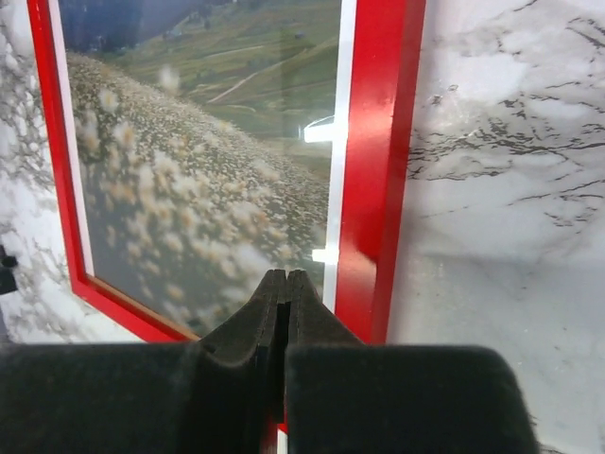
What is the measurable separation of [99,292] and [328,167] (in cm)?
29.1

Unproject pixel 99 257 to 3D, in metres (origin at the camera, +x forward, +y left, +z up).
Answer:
(0.359, 0.200, -0.028)

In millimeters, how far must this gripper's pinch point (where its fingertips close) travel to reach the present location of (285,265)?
65

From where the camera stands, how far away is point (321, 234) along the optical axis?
7.59 inches

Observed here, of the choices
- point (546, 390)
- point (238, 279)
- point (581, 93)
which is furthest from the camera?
point (238, 279)

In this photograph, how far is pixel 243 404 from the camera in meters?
0.05

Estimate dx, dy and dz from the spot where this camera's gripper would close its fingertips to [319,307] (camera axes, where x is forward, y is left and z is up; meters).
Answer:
(-0.050, -0.010, -0.001)

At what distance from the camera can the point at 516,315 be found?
152 mm

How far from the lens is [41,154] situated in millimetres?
421

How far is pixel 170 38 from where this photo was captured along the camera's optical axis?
0.748ft

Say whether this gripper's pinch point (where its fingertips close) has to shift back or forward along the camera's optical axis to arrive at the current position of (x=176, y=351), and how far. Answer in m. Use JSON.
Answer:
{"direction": "back", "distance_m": 0.115}

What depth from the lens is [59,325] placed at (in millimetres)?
515

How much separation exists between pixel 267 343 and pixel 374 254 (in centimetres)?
9.8

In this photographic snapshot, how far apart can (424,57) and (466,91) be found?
23mm

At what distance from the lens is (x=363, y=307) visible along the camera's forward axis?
17.5 cm

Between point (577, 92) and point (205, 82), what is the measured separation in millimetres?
182

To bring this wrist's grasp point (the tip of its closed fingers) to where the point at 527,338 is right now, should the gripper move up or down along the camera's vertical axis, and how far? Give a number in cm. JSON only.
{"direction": "down", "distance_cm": 2.5}

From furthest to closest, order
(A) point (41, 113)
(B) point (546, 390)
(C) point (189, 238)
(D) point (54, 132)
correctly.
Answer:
1. (A) point (41, 113)
2. (D) point (54, 132)
3. (C) point (189, 238)
4. (B) point (546, 390)

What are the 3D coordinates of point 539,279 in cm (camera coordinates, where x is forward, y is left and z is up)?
(14.4, -9.2, -2.0)

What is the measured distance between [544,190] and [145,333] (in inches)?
12.15

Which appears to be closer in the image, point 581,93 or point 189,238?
point 581,93

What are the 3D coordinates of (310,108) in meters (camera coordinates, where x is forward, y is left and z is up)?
(0.181, -0.003, 0.059)

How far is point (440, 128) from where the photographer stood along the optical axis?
15.4cm

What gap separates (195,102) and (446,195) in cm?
15.9

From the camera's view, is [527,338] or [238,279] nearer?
[527,338]

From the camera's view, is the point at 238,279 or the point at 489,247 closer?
the point at 489,247

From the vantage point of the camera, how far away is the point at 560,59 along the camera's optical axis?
126 millimetres
